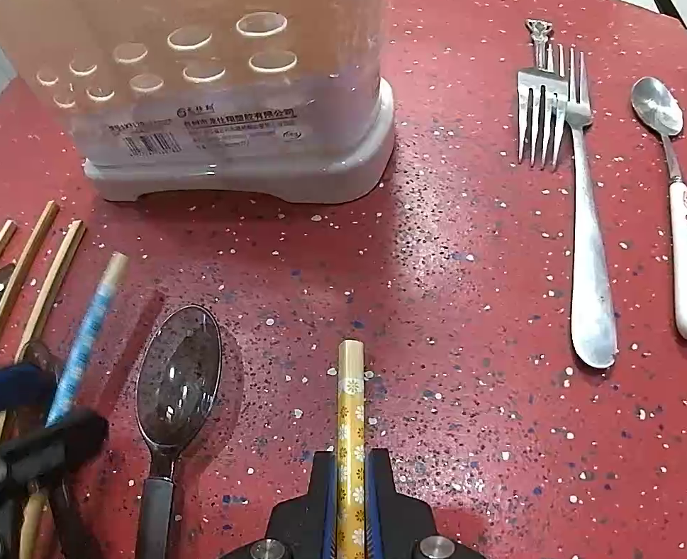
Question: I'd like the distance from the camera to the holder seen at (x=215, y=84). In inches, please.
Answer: Around 5.4 inches.

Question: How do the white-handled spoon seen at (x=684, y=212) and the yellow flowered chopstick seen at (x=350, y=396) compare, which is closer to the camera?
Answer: The yellow flowered chopstick.

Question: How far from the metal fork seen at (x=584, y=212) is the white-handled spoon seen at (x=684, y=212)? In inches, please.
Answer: Around 2.0 inches.

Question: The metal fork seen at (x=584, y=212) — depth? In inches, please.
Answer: Around 6.5 inches.

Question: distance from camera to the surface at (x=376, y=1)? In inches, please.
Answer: Around 5.1 inches.

